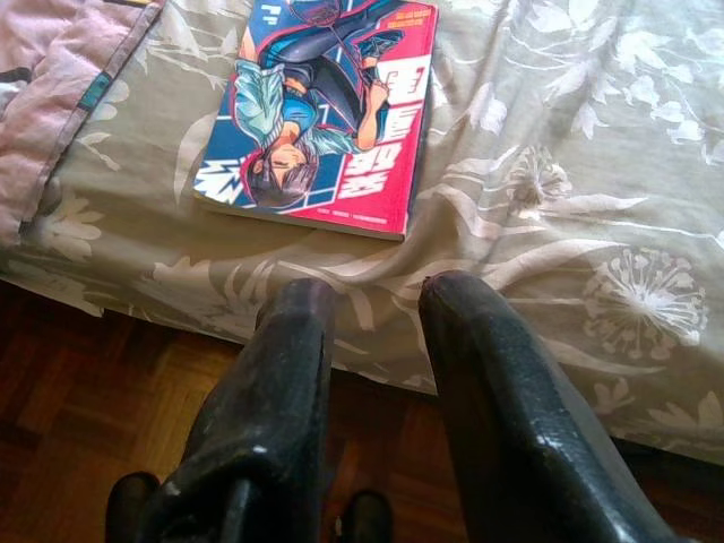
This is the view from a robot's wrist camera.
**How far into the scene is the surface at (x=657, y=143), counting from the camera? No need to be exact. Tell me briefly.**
36 cm.

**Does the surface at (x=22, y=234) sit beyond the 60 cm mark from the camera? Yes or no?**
No.

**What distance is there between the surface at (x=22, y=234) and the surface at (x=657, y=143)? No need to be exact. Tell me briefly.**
Roughly 50 cm in a straight line.

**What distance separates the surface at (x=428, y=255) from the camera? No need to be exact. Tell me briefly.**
It's roughly 32 cm from the lens.

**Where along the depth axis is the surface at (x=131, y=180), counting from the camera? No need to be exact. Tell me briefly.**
The depth is 32 cm.

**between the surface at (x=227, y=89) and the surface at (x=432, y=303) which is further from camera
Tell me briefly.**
The surface at (x=227, y=89) is more distant.

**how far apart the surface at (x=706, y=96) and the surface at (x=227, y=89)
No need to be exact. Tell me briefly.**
They're about 39 cm apart.

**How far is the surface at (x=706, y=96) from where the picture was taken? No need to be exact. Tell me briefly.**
The depth is 38 cm.

